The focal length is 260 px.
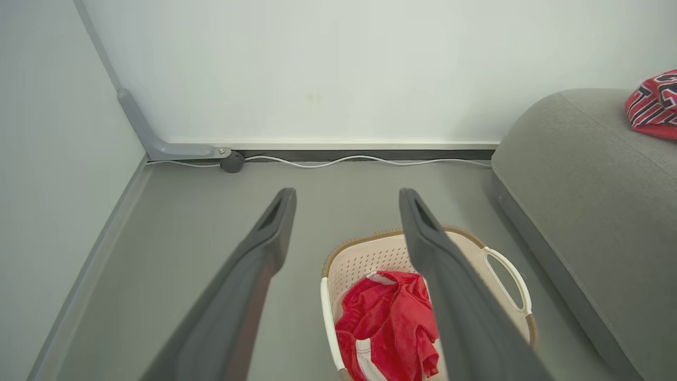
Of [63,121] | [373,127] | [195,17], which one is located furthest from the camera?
[373,127]

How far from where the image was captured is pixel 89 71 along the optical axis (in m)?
0.395

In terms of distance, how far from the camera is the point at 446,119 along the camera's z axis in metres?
0.662

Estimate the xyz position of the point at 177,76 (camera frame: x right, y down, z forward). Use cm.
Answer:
(-30.9, -20.7, 49.0)

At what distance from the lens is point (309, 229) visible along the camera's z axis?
1.770ft

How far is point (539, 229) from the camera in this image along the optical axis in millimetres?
475

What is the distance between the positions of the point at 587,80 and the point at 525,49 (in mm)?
228

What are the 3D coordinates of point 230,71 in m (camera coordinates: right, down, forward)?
(-0.209, -0.220, 0.501)

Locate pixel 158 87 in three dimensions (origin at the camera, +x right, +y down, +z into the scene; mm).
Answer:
(-354, -190, 498)

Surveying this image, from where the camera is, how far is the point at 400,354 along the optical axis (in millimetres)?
342

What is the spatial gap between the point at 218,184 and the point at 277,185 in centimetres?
13.5

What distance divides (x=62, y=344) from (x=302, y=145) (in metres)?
0.535

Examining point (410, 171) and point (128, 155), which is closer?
point (128, 155)

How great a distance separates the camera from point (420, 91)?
0.593 m

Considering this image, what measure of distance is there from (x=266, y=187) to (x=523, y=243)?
596mm

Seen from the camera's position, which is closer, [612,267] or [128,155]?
[612,267]

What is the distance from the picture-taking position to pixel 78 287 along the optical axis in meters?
0.360

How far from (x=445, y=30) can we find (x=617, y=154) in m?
0.358

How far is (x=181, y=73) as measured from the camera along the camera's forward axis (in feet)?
1.599

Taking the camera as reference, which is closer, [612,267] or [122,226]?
[612,267]

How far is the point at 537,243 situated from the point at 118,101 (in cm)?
84.4

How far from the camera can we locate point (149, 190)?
56.1 cm

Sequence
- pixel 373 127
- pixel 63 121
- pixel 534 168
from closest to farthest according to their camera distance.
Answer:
1. pixel 63 121
2. pixel 534 168
3. pixel 373 127
